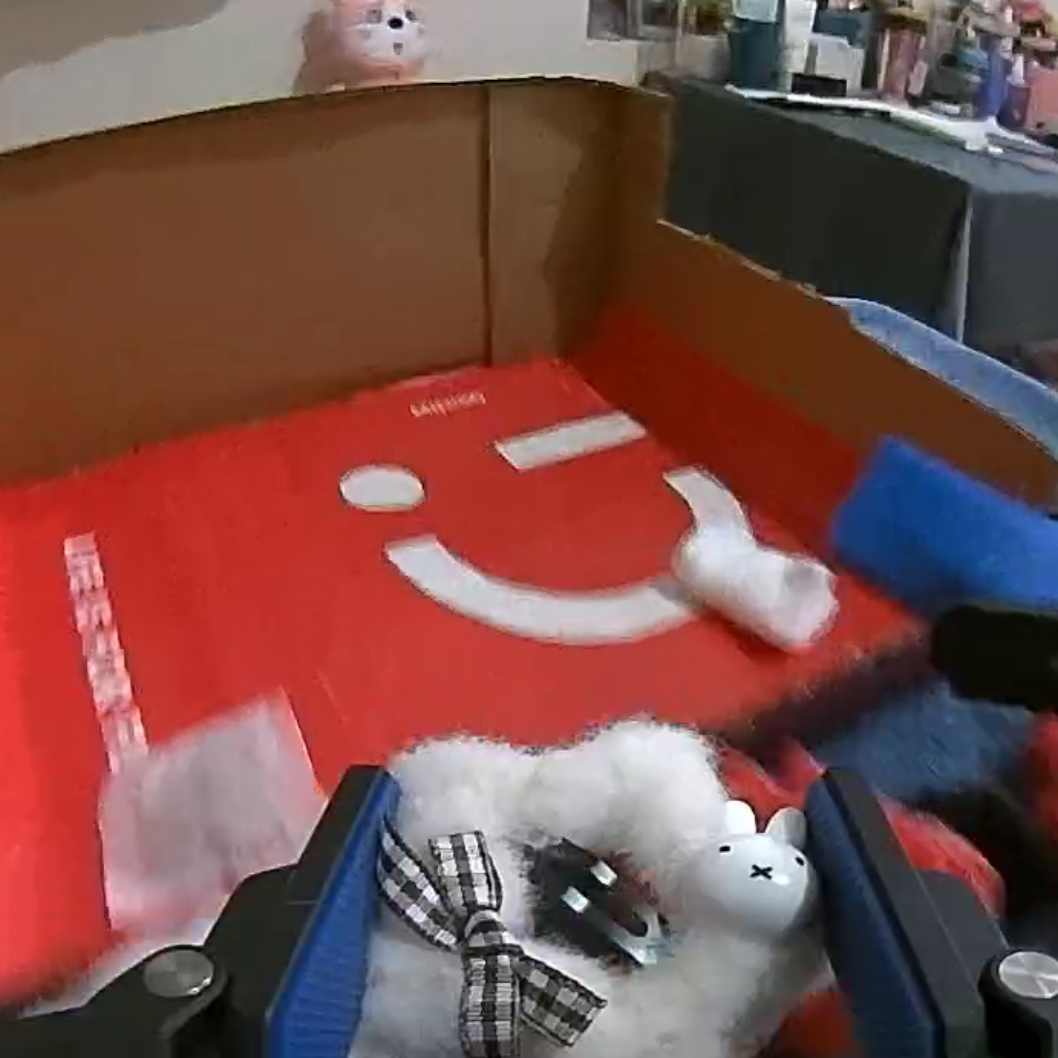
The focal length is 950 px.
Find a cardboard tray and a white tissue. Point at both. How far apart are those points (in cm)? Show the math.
Cardboard tray: pixel (84, 300), depth ≈ 32.2 cm
White tissue: pixel (781, 597), depth ≈ 29.0 cm
Gap in the image plane ≈ 28.1 cm
Depth gap = 32.2 − 29.0 = 3.2 cm
Straight-line distance = √(gap in the image plane² + depth gap²) = √(28.1² + 3.2²) = 28.3 cm
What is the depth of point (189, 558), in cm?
31.2
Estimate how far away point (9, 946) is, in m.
0.17
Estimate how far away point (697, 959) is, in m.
0.10
